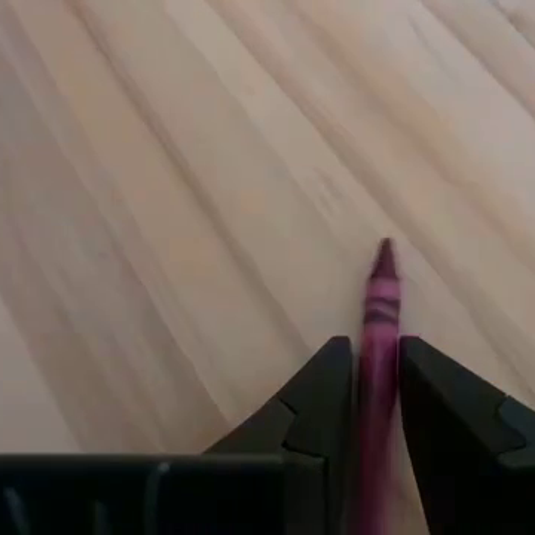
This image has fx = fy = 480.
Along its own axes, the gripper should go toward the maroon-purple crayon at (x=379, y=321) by 0.000 m left and 0.006 m up.
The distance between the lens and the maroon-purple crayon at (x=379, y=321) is 0.110 m.
